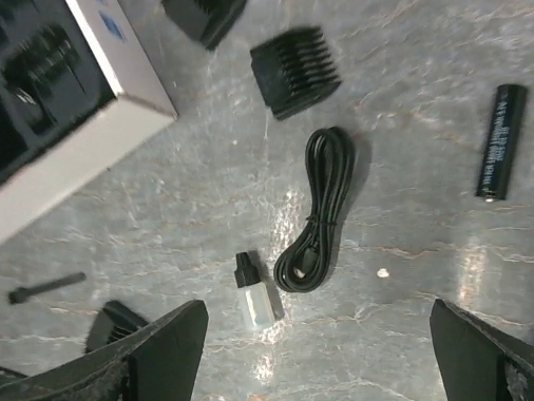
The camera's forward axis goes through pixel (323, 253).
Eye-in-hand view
> I need the 3D location of the black comb guard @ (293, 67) in the camera's coordinate frame (x right, y down, z forward). What is it in centimetres?
(-1.9, -12.0, 26.5)
> Taking the point where the gripper's fingers meet when closed as the origin, give the x, y, z location of the small white bottle in centimetres along the camera axes, x right, y down, z forward.
(-4.5, 0.7, 12.9)
